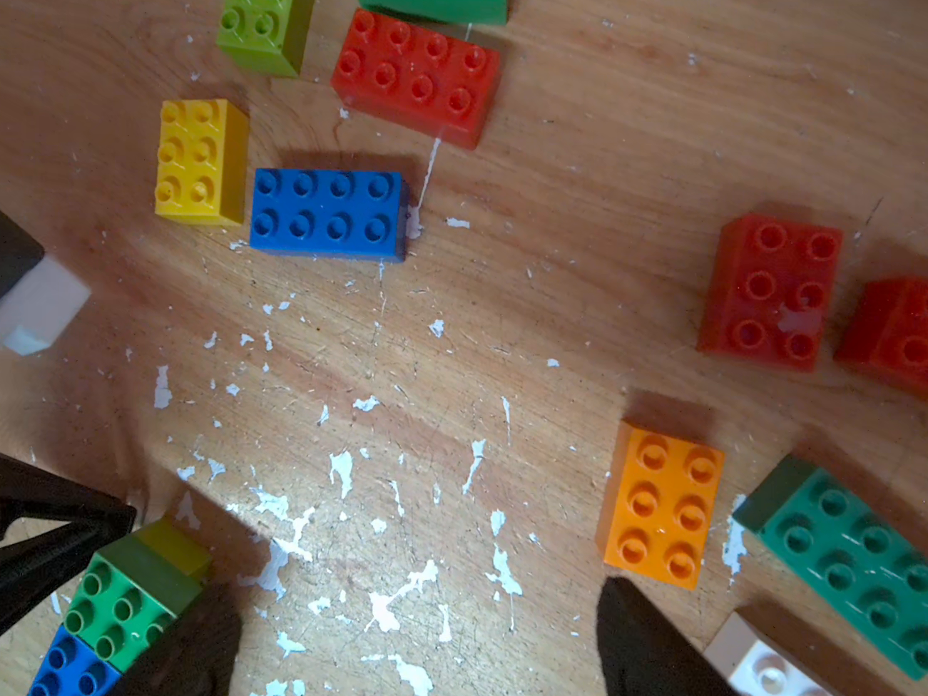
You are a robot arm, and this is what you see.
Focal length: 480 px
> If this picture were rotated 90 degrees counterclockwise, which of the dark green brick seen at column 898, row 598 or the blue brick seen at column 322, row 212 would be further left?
the blue brick
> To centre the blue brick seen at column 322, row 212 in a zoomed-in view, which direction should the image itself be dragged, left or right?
right
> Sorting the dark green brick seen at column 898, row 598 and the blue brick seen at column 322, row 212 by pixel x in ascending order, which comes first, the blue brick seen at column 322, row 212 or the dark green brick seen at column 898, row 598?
the blue brick
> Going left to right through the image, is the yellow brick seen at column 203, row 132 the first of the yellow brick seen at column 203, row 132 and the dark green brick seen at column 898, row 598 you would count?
yes
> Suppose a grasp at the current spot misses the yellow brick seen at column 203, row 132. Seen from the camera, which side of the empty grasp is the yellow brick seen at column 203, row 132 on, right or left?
left
